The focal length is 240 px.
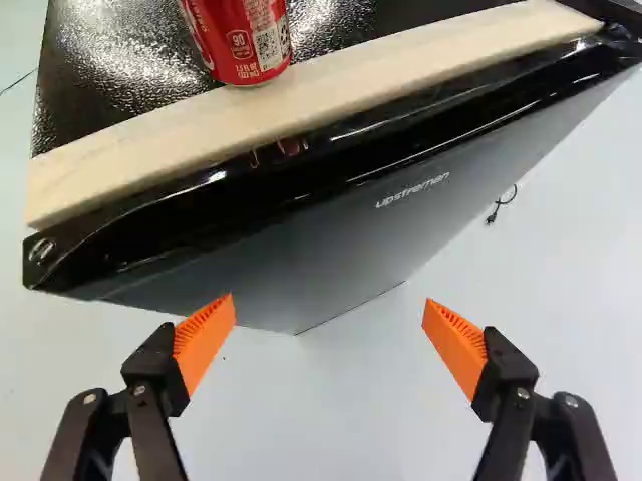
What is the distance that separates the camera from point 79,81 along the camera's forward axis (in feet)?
0.67

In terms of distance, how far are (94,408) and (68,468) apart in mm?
25

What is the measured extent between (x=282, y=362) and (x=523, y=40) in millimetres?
896

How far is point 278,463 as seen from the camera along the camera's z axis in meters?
0.72

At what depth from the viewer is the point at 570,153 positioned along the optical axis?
3.769 ft

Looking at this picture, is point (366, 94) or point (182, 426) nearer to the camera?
point (366, 94)

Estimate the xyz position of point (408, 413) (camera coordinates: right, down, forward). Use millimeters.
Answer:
(252, 523, 772)

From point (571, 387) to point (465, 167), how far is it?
42.23 inches

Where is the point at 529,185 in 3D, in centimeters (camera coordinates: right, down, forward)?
(91.2, -30.2, 109.1)

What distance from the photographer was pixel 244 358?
824 mm

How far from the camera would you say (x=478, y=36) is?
0.18 m

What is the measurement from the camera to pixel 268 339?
33.33 inches

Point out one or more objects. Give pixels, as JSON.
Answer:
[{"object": "soda can", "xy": [239, 37]}]

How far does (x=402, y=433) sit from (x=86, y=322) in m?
1.18

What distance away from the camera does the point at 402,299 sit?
0.91m

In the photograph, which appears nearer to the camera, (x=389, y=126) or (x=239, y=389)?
(x=389, y=126)

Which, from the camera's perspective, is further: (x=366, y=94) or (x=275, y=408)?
(x=275, y=408)

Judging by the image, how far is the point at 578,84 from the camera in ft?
0.61
